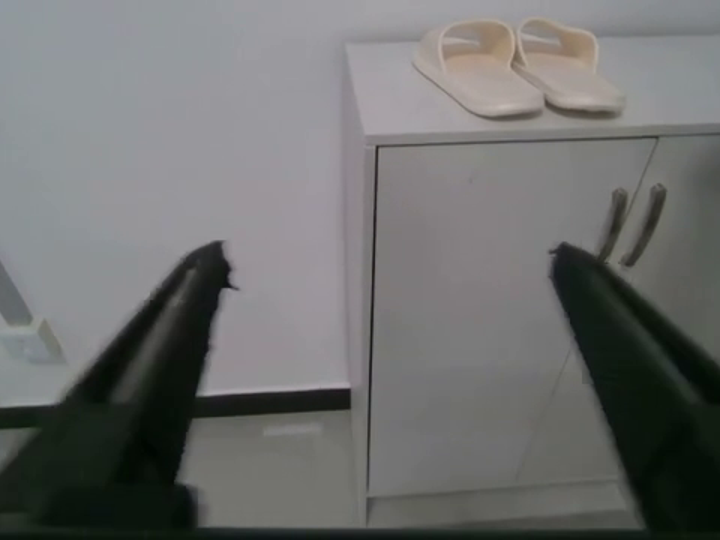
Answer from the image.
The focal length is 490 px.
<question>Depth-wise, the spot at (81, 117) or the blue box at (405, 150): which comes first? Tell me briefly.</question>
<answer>I can't spot any blue box.</answer>
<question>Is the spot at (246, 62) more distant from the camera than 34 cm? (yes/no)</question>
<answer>Yes.</answer>
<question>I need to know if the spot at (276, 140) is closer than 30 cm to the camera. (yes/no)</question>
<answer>No.</answer>
